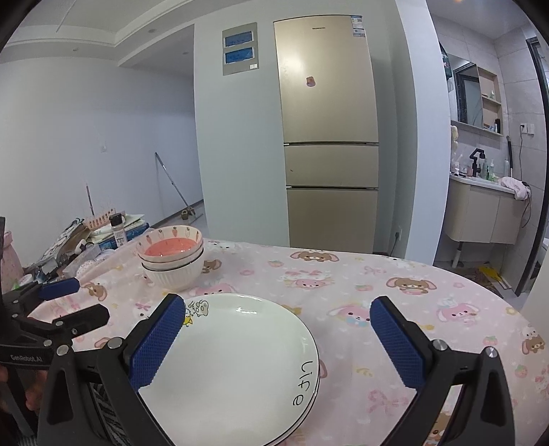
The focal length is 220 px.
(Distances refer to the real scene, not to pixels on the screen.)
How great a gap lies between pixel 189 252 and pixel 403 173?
1495mm

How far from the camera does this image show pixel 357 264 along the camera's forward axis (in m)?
0.408

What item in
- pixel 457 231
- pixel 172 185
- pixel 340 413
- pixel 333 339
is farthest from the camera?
pixel 172 185

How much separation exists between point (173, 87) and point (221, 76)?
188.4 cm

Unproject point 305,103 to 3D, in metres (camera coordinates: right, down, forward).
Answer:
(0.166, -0.645, 1.059)

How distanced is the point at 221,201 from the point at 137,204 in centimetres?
142.1

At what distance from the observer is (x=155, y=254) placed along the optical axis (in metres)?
0.371

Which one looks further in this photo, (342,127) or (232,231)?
(232,231)

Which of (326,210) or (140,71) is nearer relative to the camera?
(326,210)

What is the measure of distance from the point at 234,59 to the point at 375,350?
2.071 m

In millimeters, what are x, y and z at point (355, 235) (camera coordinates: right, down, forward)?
(476, 73, 1231)

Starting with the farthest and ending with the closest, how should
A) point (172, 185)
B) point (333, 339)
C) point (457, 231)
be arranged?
point (172, 185) → point (457, 231) → point (333, 339)

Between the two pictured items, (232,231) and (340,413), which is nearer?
(340,413)

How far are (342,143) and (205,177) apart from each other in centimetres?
134.5

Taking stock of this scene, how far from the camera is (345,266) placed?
1.328 feet

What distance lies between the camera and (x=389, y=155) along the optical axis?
1.481m

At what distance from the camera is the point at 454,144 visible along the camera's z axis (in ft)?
3.095

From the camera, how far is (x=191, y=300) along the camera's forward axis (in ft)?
0.841

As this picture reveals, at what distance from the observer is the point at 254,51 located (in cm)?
142.7

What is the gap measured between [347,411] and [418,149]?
4.291 feet

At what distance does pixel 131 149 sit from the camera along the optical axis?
2.310 metres

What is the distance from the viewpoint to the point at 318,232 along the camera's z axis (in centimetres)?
129.1

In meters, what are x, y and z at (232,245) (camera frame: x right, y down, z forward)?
(-0.101, 0.053, 0.519)
